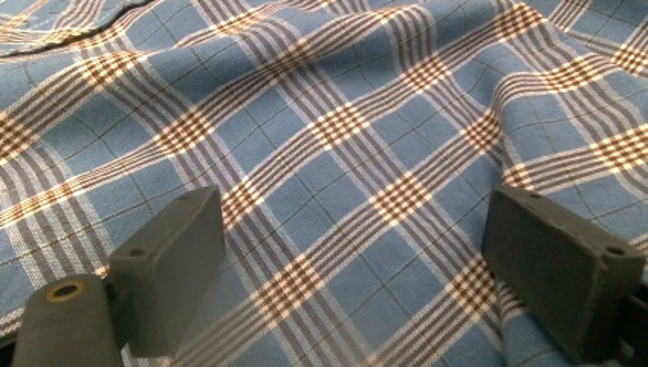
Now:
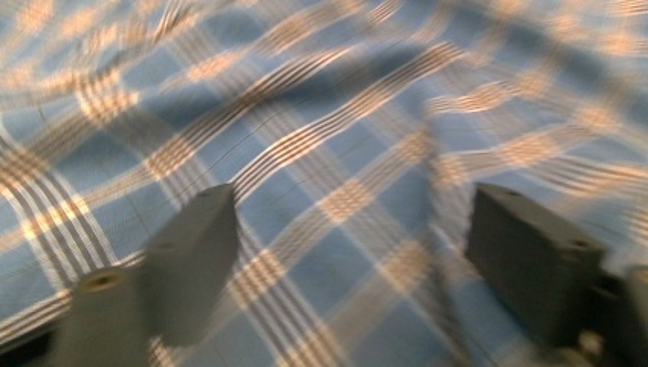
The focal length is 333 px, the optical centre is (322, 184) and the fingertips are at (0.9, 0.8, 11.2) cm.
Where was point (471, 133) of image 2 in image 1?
[556, 120]
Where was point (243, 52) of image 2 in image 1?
[277, 7]
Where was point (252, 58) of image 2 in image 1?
[289, 15]
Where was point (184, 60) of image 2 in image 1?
[202, 15]
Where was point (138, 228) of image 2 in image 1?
[145, 217]
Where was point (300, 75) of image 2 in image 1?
[347, 38]
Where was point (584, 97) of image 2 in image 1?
out of view
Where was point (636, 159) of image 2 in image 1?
out of view
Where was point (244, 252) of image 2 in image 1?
[276, 256]
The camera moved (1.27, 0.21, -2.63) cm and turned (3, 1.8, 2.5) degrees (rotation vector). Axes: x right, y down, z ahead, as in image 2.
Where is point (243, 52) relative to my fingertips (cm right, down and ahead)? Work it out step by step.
In image 1: (277, 7)
Lens distortion: small
Corrected for the turn = (277, 7) rotated by (-3, -1.8, -2.5) degrees = (260, 30)
Parallax in y = 30 − 52 = -22 px
Pixels from centre = 30 − 184 = -154 px
Depth = (focal length × move down − pixels from centre × move ahead) / parallax = (333 × 0.21 − (-154) × (-2.63)) / (-22) = (69.93 − 405.02) / (-22) = -335.09 / (-22) = 15.2 cm
Right of the camera = (x − centre x) × depth / focal length = (243 − 322) × 15.2 / 333 = -3.6 cm
Down from the camera = (y − centre y) × depth / focal length = (52 − 184) × 15.2 / 333 = -6.0 cm
Offset = (right, down, depth) − fingertips = (-3.6, -6.0, 15.2) − (0.9, 0.8, 11.2) = (-4.5, -6.8, 4.0) cm
Is that point where the fingertips would close? no
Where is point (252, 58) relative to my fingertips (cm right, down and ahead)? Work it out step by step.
In image 1: (289, 15)
Lens distortion: small
Corrected for the turn = (289, 15) rotated by (-3, -1.8, -2.5) degrees = (273, 38)
Parallax in x = 273 − 252 = 21 px
Pixels from centre = 273 − 322 = -49 px
Depth = (focal length × move right − pixels from centre × move ahead) / parallax = (333 × 1.27 − (-49) × (-2.63)) / 21 = (422.91 − 128.87) / 21 = 294.04 / 21 = 14.0 cm
Right of the camera = (x − centre x) × depth / focal length = (252 − 322) × 14.0 / 333 = -2.9 cm
Down from the camera = (y − centre y) × depth / focal length = (58 − 184) × 14.0 / 333 = -5.3 cm
Offset = (right, down, depth) − fingertips = (-2.9, -5.3, 14.0) − (0.9, 0.8, 11.2) = (-3.8, -6.1, 2.8) cm
Is that point where the fingertips would close? no
